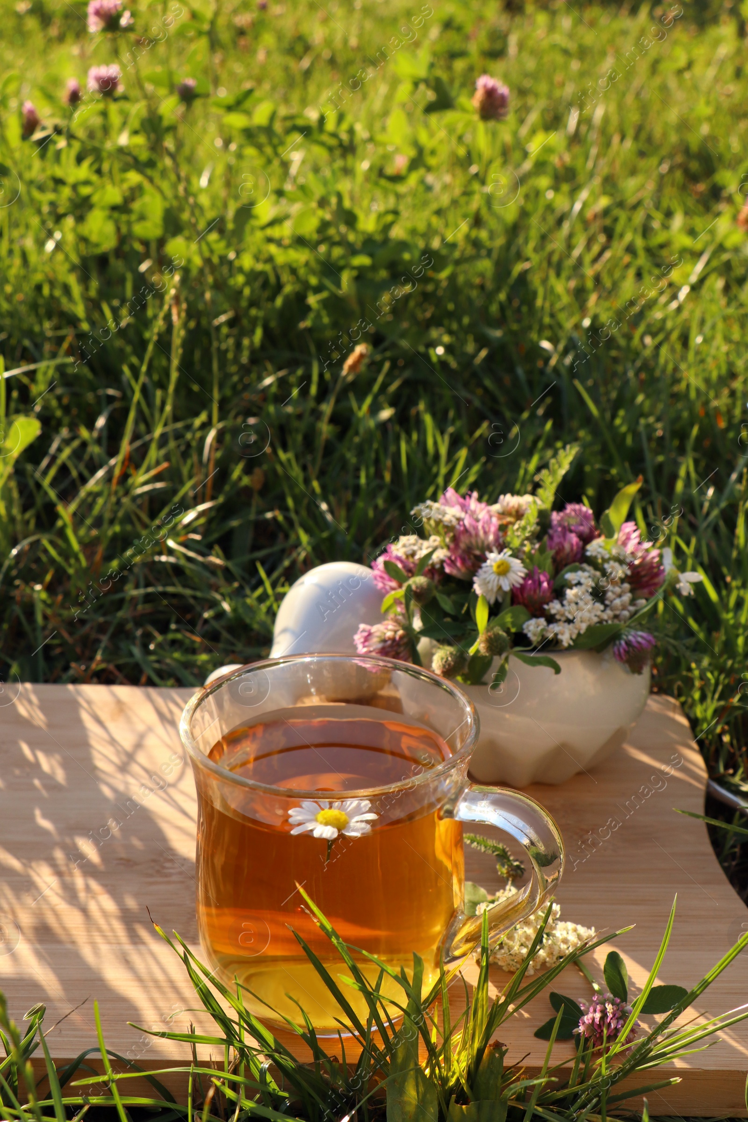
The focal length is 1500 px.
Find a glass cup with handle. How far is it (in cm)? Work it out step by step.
Location: (342, 826)
Edges: (308, 654), (363, 1018)
Apparent span = √((363 − 308)² + (1018 − 654)²) = 368 px
Real span ≈ 10.4 cm
Distance from the camera = focal length × real span / apparent span = 1500 × 10.4 / 368 = 42.4 cm
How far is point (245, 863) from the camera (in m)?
0.416
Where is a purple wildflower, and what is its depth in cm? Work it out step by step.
Location: (471, 534)
Edges: (468, 579), (472, 492)
Apparent span = √((472 − 468)² + (579 − 492)²) = 87 px
Real span ≈ 3.1 cm
Distance from the camera = focal length × real span / apparent span = 1500 × 3.1 / 87 = 53.4 cm
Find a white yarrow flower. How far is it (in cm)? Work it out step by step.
Location: (526, 935)
Edges: (477, 913), (591, 940)
Apparent span = √((591 − 477)² + (940 − 913)²) = 117 px
Real span ≈ 3.6 cm
Distance from the camera = focal length × real span / apparent span = 1500 × 3.6 / 117 = 46.2 cm
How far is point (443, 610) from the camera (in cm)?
53.4
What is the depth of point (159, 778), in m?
0.535
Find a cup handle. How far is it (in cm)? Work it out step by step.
Location: (538, 855)
Edges: (457, 963), (525, 794)
Apparent span = √((525 − 457)² + (963 − 794)²) = 182 px
Real span ≈ 5.1 cm
Distance from the camera = focal length × real span / apparent span = 1500 × 5.1 / 182 = 42.0 cm
